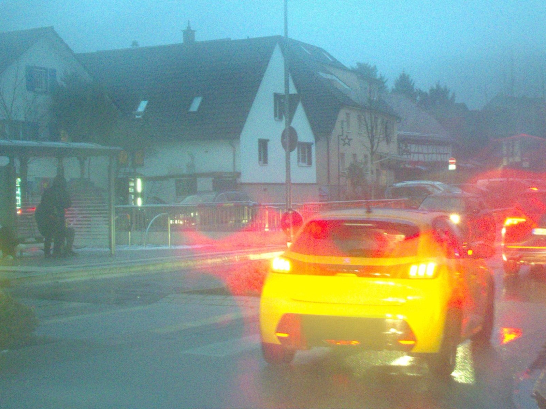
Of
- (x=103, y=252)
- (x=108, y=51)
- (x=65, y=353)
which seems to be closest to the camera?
(x=65, y=353)

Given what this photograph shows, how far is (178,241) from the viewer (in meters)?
28.3

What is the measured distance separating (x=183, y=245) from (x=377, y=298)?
18918 mm

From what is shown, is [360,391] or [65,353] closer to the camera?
[360,391]

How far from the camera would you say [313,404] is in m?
9.33

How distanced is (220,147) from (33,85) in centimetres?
1523

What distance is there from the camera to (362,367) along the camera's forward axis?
951 centimetres

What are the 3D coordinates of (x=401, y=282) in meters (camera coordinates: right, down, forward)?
(1.05, 0.63, 9.51)

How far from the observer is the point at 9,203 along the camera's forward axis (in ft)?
81.8

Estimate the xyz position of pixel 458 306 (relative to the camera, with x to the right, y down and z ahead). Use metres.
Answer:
(1.57, 0.86, 9.90)

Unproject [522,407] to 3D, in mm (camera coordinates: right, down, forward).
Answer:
(1882, 1523, 8828)

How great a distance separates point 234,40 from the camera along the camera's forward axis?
62444 millimetres

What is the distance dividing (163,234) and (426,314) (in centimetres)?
2124

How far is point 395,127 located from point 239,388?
37.9 m

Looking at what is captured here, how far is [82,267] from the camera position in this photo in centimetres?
2069

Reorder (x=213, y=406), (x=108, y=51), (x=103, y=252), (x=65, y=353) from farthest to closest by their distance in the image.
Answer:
(x=108, y=51) > (x=103, y=252) > (x=65, y=353) > (x=213, y=406)

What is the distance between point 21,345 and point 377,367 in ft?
11.6

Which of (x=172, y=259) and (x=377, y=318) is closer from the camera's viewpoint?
(x=377, y=318)

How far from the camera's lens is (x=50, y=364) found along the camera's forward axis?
10.4 m

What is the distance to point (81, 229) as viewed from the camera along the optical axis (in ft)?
82.9

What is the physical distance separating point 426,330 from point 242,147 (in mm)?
48714

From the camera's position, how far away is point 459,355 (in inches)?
381

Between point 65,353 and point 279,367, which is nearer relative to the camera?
point 279,367
